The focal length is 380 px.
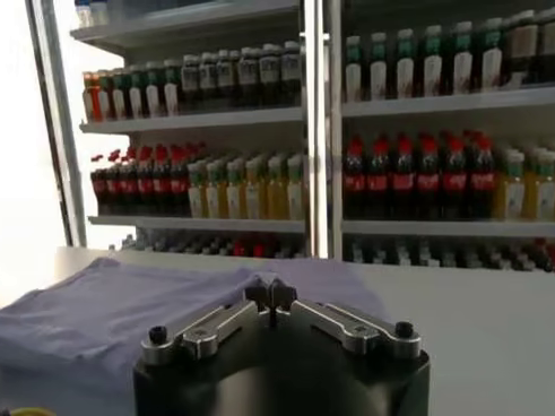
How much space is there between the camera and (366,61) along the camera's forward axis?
1.139 m

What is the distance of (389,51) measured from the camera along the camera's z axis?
1122 mm

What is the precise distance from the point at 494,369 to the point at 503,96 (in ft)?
2.870

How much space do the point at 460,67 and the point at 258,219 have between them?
747mm

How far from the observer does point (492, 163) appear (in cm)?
108.2

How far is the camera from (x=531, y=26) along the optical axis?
1.007 m

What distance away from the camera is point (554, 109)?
1.303 metres

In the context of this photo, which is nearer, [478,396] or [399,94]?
[478,396]

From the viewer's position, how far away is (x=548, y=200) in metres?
1.056

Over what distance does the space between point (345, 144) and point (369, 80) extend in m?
0.286

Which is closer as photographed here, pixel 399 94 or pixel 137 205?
pixel 399 94

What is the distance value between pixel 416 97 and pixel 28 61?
218.8 cm

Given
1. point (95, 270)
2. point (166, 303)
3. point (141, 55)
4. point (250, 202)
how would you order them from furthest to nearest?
point (141, 55), point (250, 202), point (95, 270), point (166, 303)

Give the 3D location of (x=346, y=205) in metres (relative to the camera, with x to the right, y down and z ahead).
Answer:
(0.217, -0.009, 1.205)

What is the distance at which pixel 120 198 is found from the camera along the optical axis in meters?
1.425

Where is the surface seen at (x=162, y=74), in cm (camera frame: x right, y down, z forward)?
(-40.9, -47.3, 130.8)

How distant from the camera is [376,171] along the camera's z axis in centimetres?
116.1

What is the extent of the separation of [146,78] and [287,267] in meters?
0.993

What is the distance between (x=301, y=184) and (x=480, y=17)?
0.834 meters

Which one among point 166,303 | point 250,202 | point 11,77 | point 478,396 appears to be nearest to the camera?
point 478,396

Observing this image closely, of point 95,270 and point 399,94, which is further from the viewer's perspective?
point 399,94

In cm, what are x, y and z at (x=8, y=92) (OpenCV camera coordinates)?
(-165.2, -71.1, 221.3)

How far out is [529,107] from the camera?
4.321ft
